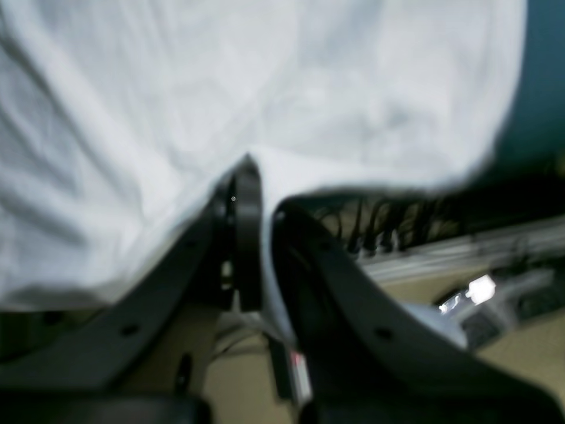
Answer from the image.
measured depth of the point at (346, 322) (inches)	2.4
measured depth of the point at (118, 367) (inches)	1.8
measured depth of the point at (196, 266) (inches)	2.9
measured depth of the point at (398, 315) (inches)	2.5
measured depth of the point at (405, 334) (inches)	2.3
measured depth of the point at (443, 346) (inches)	2.2
